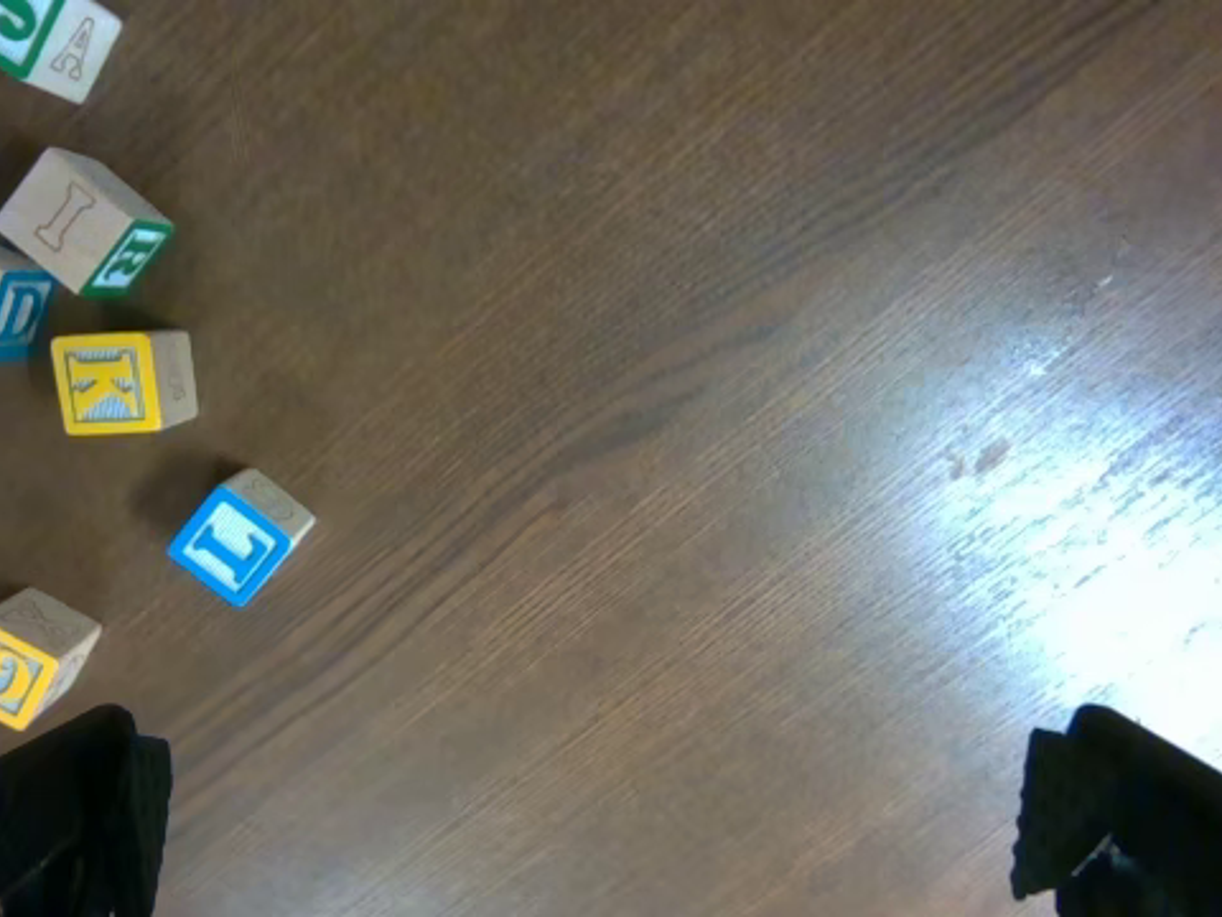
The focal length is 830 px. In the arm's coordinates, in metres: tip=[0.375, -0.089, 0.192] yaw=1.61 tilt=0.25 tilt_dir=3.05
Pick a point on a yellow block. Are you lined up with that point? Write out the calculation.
Yellow block: at (1, 673)
Going straight down, the gripper lands at: (534, 451)
Offset right in the picture ≈ -0.177 m
Offset up in the picture ≈ -0.070 m
Picture right, in the arm's axes = (cos(yaw), sin(yaw)) = (cos(1.61), sin(1.61)) = (-0.039, 0.999)
Picture up, in the arm's axes = (-sin(yaw), cos(yaw)) = (-0.999, -0.039)
Move = offset right · picture right + offset up · picture up = -0.177 · (-0.039, 0.999) + (-0.070) · (-0.999, -0.039) = (0.077, -0.174) m
Goal = tip + move = (0.375, -0.089) + (0.077, -0.174) = (0.452, -0.263) m
Length of the move = √(0.077² + (-0.174)²) = 0.190 m
Lined up (within 0.02 m)? 0.190 ≥ 0.02, so no
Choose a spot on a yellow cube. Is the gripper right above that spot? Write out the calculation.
Yellow cube: at (126, 373)
Going straight down, the gripper lands at: (534, 451)
Offset right in the picture ≈ -0.126 m
Offset up in the picture ≈ 0.030 m
Picture right, in the arm's axes = (cos(yaw), sin(yaw)) = (cos(1.61), sin(1.61)) = (-0.039, 0.999)
Picture up, in the arm's axes = (-sin(yaw), cos(yaw)) = (-0.999, -0.039)
Move = offset right · picture right + offset up · picture up = -0.126 · (-0.039, 0.999) + 0.030 · (-0.999, -0.039) = (-0.025, -0.127) m
Goal = tip + move = (0.375, -0.089) + (-0.025, -0.127) = (0.350, -0.216) m
Length of the move = √((-0.025)² + (-0.127)²) = 0.129 m
Lined up (within 0.02 m)? 0.129 ≥ 0.02, so no
